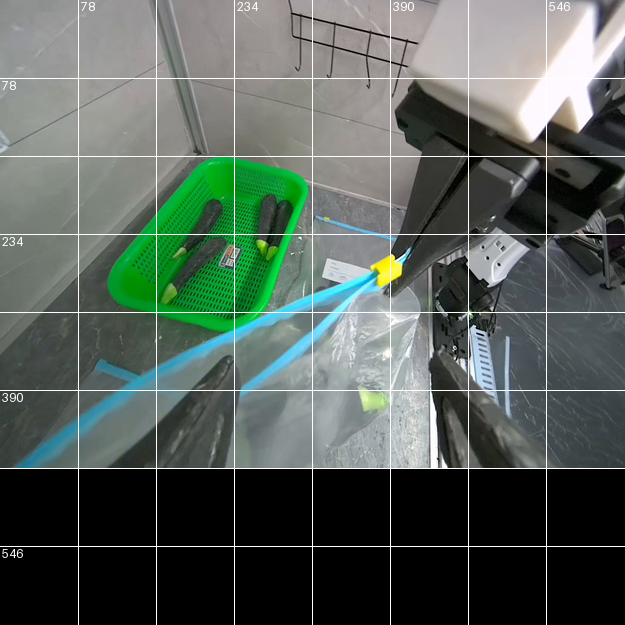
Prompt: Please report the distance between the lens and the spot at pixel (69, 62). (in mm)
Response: 489

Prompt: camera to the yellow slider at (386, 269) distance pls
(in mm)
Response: 128

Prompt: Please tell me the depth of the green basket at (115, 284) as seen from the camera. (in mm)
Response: 456

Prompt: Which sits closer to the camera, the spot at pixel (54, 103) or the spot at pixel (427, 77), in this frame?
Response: spot at pixel (427, 77)

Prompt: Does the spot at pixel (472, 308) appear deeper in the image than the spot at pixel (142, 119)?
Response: No.

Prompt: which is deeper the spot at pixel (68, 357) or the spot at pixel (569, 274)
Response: spot at pixel (569, 274)

